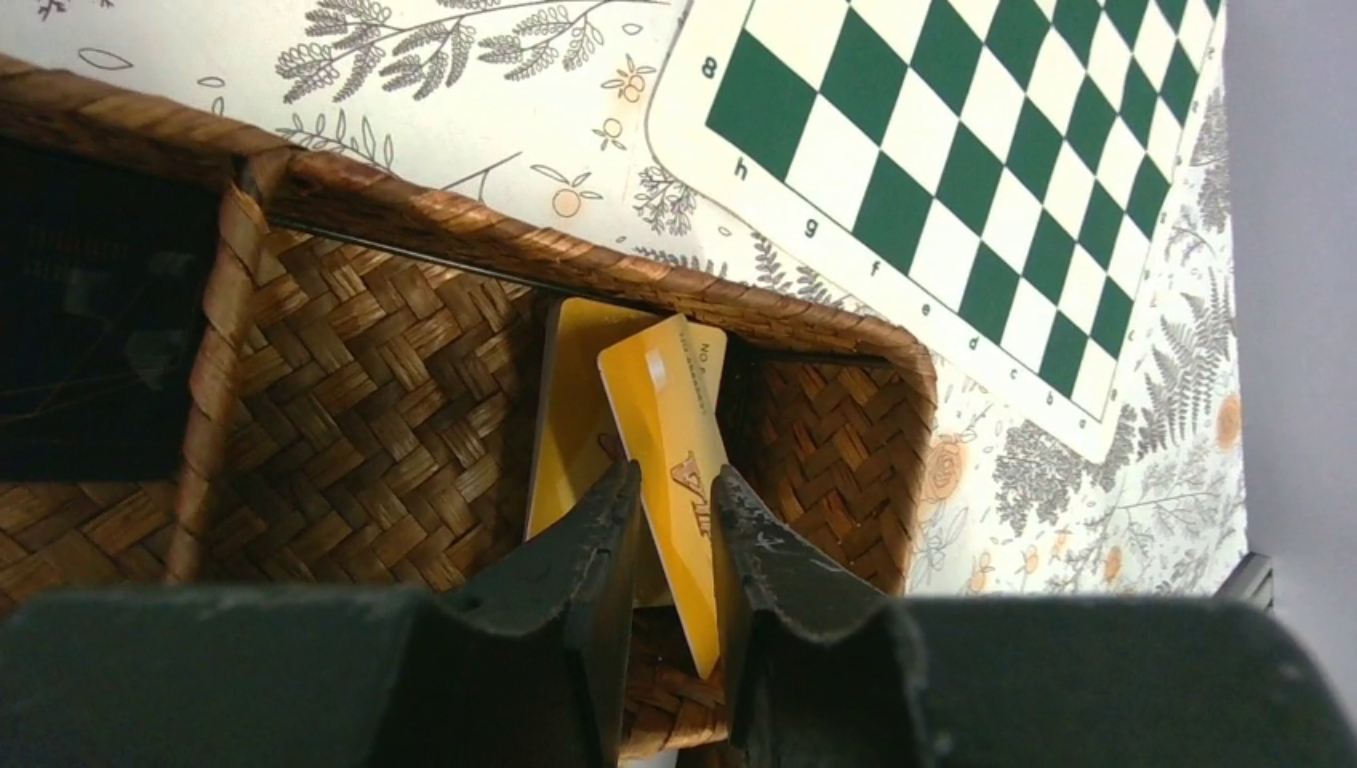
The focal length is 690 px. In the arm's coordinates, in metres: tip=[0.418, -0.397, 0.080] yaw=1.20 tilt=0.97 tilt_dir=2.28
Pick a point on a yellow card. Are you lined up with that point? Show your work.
Yellow card: pixel (652, 380)
Where the gripper would land if lowered straight down: (579, 451)
Gap right in the image: about 0.010 m
Gap up in the image: about 0.020 m
Image right, in the arm's axes = (cos(yaw), sin(yaw)) = (cos(1.20), sin(1.20)) = (0.362, 0.932)
Image up, in the arm's axes = (-sin(yaw), cos(yaw)) = (-0.932, 0.362)
Move = gap right * image right + gap up * image up = 0.010 * (0.362, 0.932) + 0.020 * (-0.932, 0.362) = (-0.015, 0.017) m
New position = tip + move = (0.418, -0.397) + (-0.015, 0.017) = (0.403, -0.380) m
Distance to move = sqrt((-0.015)^2 + 0.017^2) = 0.023 m
Lined up (within 0.02 m)? 0.023 >= 0.02, so no
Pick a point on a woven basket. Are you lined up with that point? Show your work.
Woven basket: pixel (375, 452)
Where the gripper would land if lowered straight down: (579, 451)
Gap right in the image: about -0.048 m
Gap up in the image: about 0.002 m
Image right, in the arm's axes = (cos(yaw), sin(yaw)) = (cos(1.20), sin(1.20)) = (0.362, 0.932)
Image up, in the arm's axes = (-sin(yaw), cos(yaw)) = (-0.932, 0.362)
Move = gap right * image right + gap up * image up = -0.048 * (0.362, 0.932) + 0.002 * (-0.932, 0.362) = (-0.019, -0.044) m
New position = tip + move = (0.418, -0.397) + (-0.019, -0.044) = (0.399, -0.441) m
Distance to move = sqrt((-0.019)^2 + (-0.044)^2) = 0.048 m
Lined up (within 0.02 m)? 0.048 >= 0.02, so no
